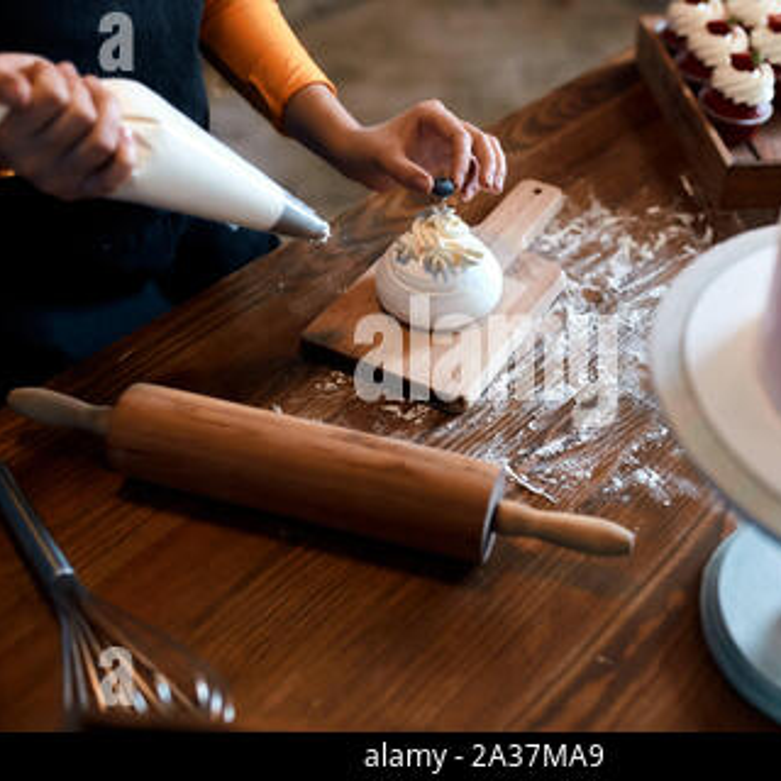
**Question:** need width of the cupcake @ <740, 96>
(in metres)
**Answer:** Around 0.060 metres.

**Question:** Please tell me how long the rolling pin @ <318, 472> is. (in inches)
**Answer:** Around 15.5 inches.

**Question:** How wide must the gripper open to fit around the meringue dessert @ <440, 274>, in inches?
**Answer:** Around 3.6 inches.

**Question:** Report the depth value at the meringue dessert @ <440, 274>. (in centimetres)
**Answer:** Around 89.5 centimetres.

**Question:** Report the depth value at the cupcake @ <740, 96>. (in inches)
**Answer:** Around 41.9 inches.

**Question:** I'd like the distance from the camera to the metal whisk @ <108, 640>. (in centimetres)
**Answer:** Around 74.7 centimetres.

